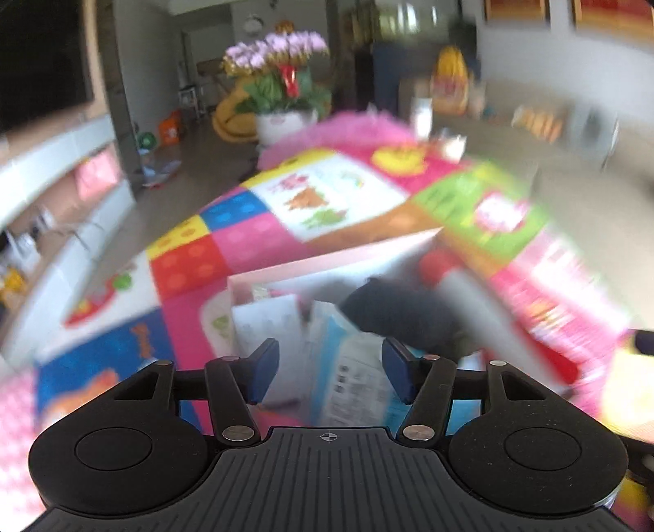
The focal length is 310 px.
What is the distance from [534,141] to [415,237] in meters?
1.43

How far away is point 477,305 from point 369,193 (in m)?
0.31

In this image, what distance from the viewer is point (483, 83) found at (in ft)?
5.86

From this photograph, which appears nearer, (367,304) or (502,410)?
(502,410)

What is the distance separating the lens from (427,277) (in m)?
0.25

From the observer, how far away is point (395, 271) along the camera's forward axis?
0.26 m

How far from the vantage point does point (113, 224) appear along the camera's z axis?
155.4cm

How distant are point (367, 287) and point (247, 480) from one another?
0.18 m

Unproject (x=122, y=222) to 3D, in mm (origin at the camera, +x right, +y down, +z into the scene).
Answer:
(-1346, -311, 1666)

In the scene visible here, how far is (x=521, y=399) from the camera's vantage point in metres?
0.07

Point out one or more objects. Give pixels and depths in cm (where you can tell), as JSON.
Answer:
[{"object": "tube", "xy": [462, 291], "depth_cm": 22.8}, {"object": "booklet", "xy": [352, 368]}]

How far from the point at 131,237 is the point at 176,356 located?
1.64 m

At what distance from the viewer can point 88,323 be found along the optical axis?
0.925 feet

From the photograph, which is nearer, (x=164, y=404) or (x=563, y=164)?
(x=164, y=404)

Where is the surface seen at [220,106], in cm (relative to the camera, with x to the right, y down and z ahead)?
(-65.6, -100.0, 159.4)

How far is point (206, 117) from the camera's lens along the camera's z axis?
4.34m

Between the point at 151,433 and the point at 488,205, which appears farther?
the point at 488,205

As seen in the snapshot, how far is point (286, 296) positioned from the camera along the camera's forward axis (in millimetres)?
219
